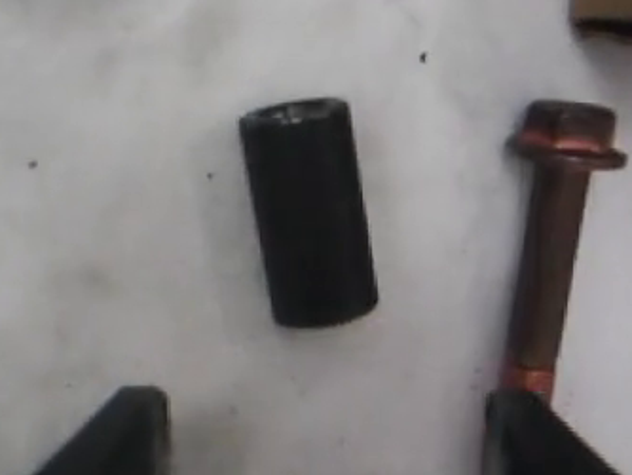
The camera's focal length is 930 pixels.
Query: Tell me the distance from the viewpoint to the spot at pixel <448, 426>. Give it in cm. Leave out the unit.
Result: 18.0
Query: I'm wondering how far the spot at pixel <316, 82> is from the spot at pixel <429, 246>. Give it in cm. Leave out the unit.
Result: 3.8
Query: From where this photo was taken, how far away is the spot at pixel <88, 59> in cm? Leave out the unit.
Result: 14.5
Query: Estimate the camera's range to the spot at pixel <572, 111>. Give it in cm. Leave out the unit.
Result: 16.0
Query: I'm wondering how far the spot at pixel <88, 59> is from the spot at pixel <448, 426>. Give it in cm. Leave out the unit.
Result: 9.5
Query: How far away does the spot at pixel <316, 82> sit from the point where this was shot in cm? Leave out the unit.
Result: 15.8
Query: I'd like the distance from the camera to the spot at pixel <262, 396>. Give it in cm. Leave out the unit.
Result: 16.7
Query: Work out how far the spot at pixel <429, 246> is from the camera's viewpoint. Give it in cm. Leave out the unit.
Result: 17.1
